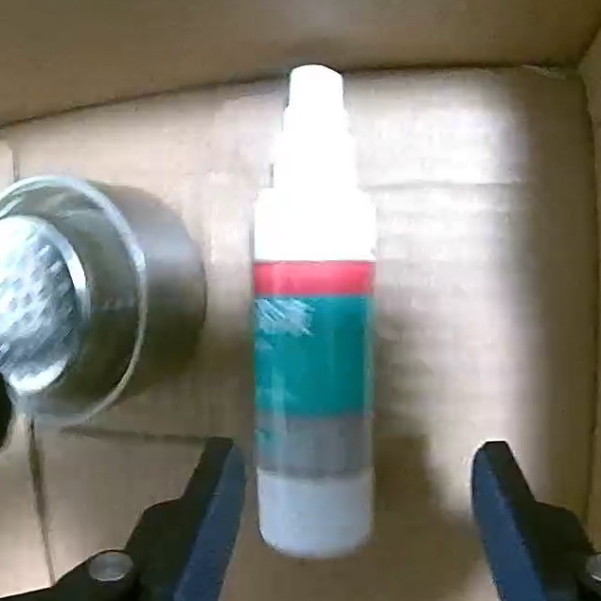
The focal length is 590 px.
Does the small white bottle stretch wider than 60 millimetres? Reply YES or NO. -> NO
the depth at the small white bottle (millimetres)? No need to be exact. Say it as you would aloud. -> One hundred thirty millimetres
